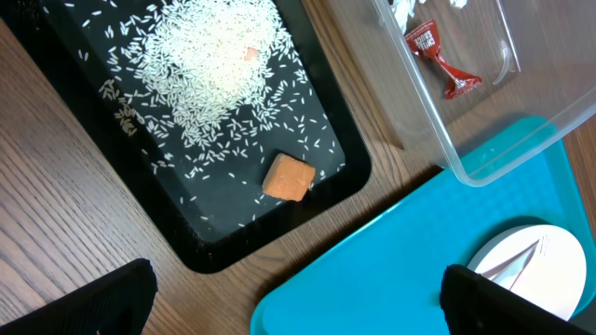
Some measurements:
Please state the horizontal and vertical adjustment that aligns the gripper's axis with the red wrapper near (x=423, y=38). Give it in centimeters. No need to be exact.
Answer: It's 11 cm to the right and 6 cm up.
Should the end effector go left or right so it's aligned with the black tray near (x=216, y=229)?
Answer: I'd say left.
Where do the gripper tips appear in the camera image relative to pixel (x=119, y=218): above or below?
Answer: In the camera image, the gripper tips are below pixel (x=119, y=218).
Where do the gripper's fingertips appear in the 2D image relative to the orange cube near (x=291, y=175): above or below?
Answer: In the 2D image, the gripper's fingertips are below the orange cube near (x=291, y=175).
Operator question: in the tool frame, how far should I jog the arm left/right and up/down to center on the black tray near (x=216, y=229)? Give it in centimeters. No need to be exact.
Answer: In the tool frame, pointing the fingers straight at the black tray near (x=216, y=229) calls for a shift of 8 cm to the left and 11 cm down.
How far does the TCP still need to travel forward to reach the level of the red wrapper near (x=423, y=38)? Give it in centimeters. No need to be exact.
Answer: 23 cm from the fingertips.
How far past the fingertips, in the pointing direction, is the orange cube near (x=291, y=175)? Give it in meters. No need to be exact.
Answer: 0.17 m.
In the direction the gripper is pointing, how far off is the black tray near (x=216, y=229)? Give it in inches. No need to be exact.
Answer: 7 in forward.
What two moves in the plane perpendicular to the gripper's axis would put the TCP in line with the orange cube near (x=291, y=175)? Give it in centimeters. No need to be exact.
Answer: The sideways and vertical offset from the gripper's axis to the orange cube near (x=291, y=175) is 1 cm to the left and 5 cm down.
